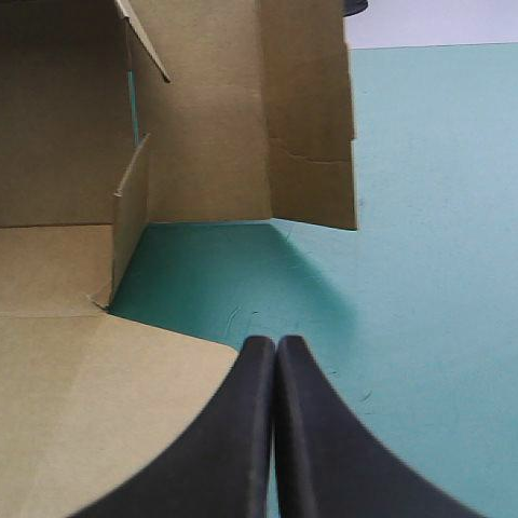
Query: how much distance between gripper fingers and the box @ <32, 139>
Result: about 0.353 metres
